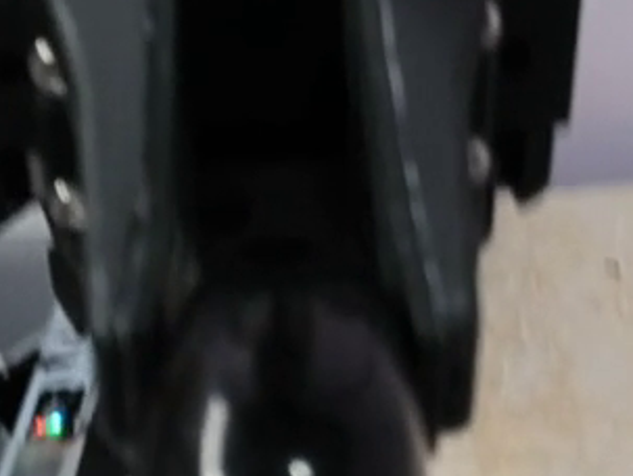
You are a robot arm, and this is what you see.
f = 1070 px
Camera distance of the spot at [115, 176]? 103 mm.
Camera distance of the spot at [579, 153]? 773 mm.
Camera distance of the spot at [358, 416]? 80 mm.
